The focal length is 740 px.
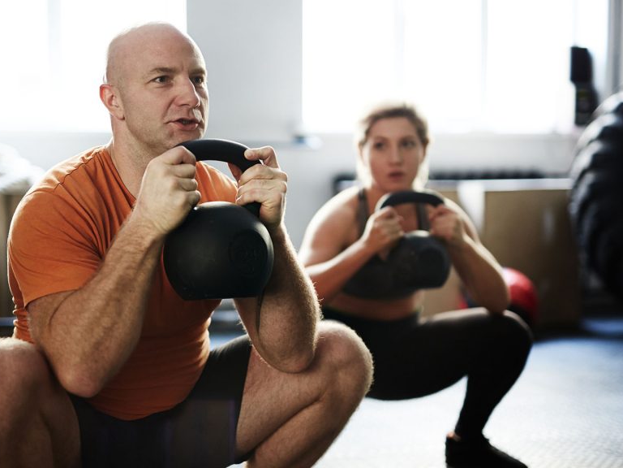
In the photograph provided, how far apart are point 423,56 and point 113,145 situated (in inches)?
153

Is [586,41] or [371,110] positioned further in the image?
[586,41]

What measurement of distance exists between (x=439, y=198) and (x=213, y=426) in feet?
2.69

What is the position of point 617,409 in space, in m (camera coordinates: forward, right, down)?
(2.68, 1.09, 0.62)

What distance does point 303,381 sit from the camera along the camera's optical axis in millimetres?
1486

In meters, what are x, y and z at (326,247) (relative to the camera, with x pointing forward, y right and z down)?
(2.07, 0.04, 0.04)

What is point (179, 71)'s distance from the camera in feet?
4.63

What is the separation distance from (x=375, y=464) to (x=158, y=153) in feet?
3.77

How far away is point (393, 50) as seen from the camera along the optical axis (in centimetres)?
494

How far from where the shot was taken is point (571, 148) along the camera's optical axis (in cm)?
520

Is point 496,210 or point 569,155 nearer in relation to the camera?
point 496,210

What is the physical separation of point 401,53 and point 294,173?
3.74 feet

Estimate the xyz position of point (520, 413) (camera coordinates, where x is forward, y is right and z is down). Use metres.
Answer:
(2.62, 0.73, 0.63)

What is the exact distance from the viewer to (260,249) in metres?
1.15

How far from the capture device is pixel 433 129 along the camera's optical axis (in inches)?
196

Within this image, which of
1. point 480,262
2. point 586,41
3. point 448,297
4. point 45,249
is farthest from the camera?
point 586,41

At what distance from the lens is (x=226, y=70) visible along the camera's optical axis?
4.26m

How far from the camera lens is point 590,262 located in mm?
3930

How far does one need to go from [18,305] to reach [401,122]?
1.23 metres

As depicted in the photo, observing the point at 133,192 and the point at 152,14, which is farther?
the point at 152,14

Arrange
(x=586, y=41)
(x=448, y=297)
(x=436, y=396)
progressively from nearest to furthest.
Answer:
1. (x=436, y=396)
2. (x=448, y=297)
3. (x=586, y=41)

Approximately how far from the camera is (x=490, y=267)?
6.50 feet

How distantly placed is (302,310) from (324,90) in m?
3.57
